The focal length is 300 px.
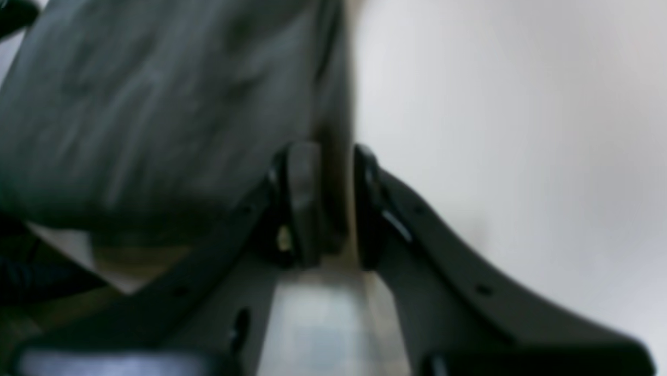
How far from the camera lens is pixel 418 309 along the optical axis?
0.072 metres

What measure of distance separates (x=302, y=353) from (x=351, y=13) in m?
0.169

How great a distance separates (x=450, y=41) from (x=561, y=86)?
49mm

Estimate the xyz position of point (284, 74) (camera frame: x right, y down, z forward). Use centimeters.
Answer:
(-2.3, -5.4, 14.3)

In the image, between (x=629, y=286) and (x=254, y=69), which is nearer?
(x=629, y=286)

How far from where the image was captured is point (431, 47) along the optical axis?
0.137 m

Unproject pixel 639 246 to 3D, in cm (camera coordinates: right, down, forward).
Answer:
(11.5, 2.2, 11.0)

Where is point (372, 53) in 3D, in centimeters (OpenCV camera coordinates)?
(1.9, -6.5, 14.5)

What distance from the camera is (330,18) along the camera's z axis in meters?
0.142

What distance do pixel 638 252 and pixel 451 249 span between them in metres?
0.099

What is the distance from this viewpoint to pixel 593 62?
4.64 inches

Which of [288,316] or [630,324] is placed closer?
[630,324]

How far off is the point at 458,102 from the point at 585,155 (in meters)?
0.053

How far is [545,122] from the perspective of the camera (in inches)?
4.79

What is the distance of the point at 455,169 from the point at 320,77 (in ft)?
0.243

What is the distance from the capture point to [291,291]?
0.151 meters

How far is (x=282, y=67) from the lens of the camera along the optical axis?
14.4 centimetres

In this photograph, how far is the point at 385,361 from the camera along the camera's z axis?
0.448 feet

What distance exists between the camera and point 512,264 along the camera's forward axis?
4.83 inches

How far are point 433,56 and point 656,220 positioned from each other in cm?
10.7
